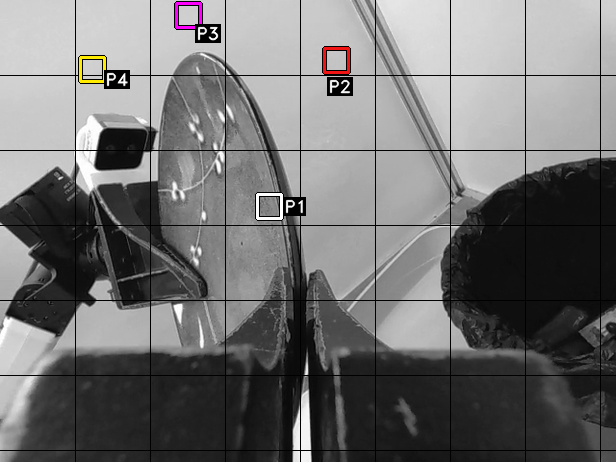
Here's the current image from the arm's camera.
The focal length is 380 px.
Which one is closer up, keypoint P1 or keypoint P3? Keypoint P1
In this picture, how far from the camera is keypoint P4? 0.647 m
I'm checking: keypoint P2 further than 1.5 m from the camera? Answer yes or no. No
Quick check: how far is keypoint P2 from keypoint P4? 0.458 m
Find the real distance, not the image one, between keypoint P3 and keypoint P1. 0.658 m
